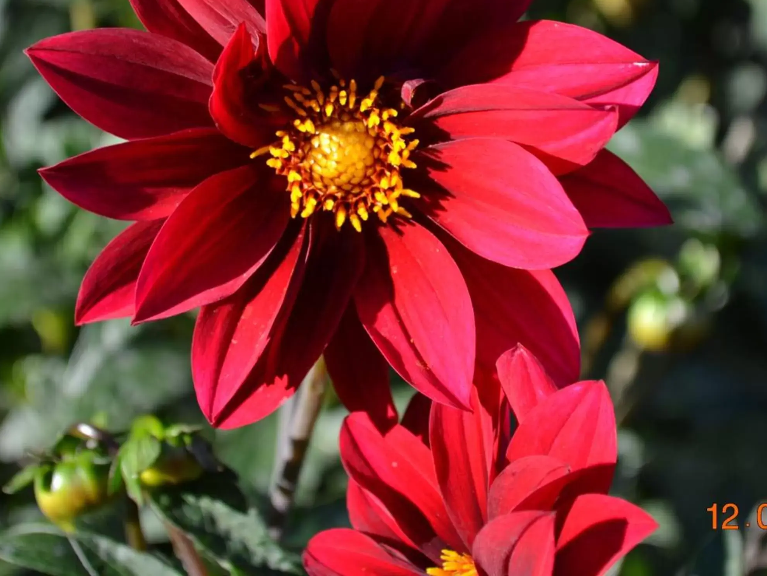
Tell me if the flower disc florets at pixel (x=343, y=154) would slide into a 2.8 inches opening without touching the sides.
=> Yes
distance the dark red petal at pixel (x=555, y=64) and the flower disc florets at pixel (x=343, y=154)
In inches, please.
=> 1.6 inches
